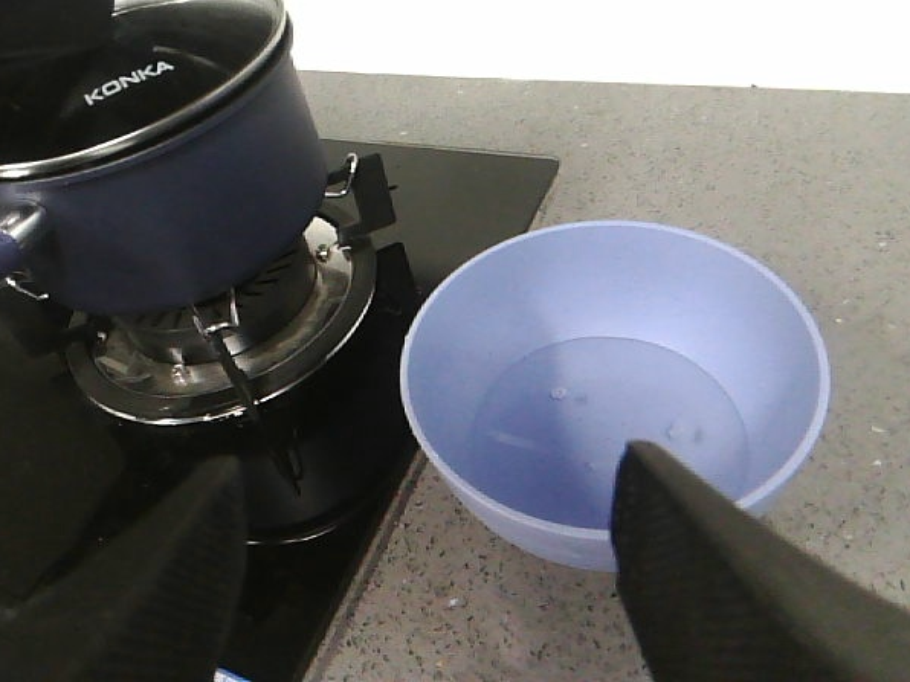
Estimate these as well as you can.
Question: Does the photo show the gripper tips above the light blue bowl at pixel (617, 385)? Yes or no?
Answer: no

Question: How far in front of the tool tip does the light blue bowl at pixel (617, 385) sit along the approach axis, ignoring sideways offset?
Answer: 20 cm

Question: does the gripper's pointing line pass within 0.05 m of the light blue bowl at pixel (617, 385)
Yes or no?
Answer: no

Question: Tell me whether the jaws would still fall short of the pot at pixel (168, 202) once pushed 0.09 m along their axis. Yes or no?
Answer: yes

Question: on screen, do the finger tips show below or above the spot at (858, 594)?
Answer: above

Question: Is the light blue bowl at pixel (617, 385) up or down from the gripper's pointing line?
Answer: down

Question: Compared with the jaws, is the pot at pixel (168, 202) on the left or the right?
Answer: left

